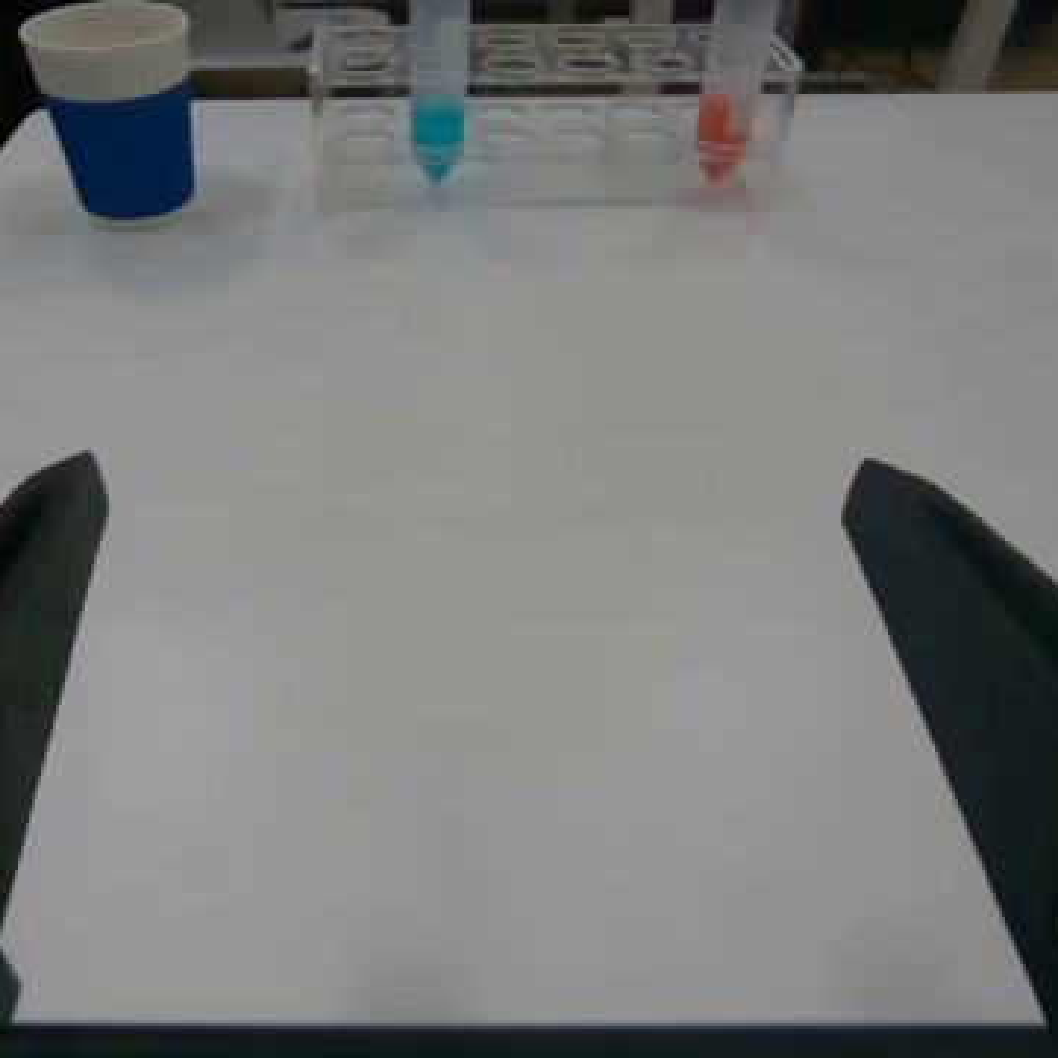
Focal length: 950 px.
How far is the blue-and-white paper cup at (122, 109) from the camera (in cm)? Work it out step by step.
True span ≈ 6.3 cm
Edges: (51, 113), (189, 107)
Apparent span = sqrt((189 - 51)^2 + (113 - 107)^2) = 138 px
Distance from the camera = focal length * true span / apparent span = 950 * 6.3 / 138 = 43.4 cm
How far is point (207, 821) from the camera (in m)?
0.25
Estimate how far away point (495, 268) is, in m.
0.45
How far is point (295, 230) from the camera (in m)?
0.48
